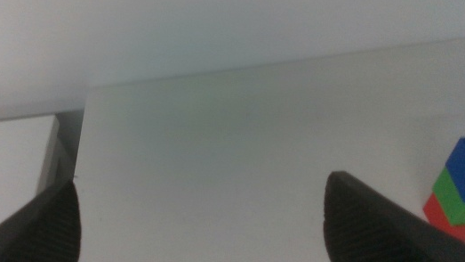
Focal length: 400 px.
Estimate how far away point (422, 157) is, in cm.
58.4
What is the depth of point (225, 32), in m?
0.70
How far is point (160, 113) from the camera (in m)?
0.71
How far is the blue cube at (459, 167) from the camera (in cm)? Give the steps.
Physical size ≈ 6.0 cm
Opposite edges: (459, 140), (459, 193)
Size in the image = 193 - 140 = 53 px
Depth = focal length × physical size / size in the image = 400 × 6.0 / 53 = 45.3 cm
